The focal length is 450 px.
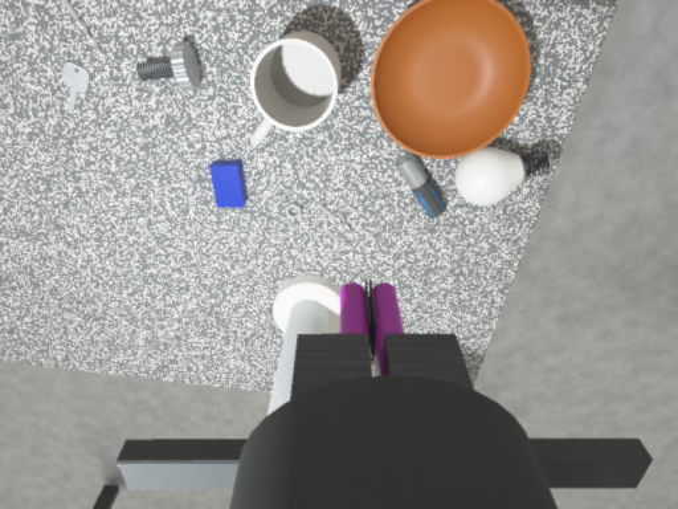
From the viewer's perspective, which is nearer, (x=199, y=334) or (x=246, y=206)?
(x=246, y=206)

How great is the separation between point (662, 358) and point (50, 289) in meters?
1.94

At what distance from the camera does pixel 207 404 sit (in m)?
1.90

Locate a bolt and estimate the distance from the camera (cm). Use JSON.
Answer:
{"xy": [176, 66], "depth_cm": 39.2}

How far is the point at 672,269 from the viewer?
4.843ft

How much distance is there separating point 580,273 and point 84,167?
148.9 cm

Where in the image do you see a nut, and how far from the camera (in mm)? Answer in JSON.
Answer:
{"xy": [293, 214], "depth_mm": 496}

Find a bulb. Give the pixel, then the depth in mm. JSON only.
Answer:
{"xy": [497, 172], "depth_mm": 412}

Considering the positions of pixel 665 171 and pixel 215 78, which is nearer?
pixel 215 78

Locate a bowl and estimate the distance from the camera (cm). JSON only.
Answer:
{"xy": [450, 76], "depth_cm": 41.8}

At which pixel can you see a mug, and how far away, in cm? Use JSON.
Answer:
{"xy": [294, 82], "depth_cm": 42.7}

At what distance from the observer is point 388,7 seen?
395mm

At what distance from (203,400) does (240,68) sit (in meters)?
1.73

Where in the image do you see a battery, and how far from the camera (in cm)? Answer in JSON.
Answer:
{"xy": [420, 184], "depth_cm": 45.5}

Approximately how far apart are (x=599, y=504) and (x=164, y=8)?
2617 millimetres

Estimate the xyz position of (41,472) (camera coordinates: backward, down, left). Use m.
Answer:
(-2.191, 1.061, 1.447)

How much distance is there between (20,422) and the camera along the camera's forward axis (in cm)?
200.7

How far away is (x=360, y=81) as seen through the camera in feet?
1.40

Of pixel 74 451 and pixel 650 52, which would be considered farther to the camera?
pixel 74 451

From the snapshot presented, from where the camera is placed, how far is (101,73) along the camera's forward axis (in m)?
0.43

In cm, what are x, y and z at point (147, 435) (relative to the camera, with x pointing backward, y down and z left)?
(-201.5, 80.9, 85.7)

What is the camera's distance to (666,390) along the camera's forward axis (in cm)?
174.4

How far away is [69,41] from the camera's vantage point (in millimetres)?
421
